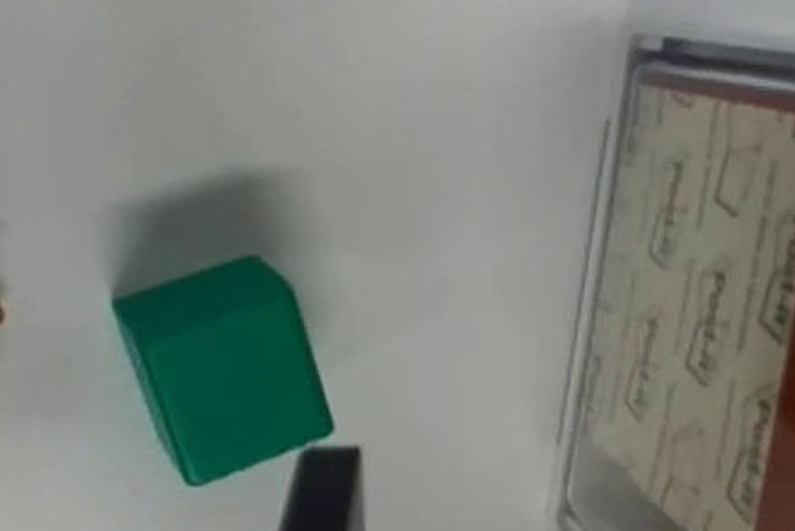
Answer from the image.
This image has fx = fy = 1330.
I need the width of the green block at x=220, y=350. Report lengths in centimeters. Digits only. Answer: 3.0
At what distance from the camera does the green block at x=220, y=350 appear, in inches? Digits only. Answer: 9.4
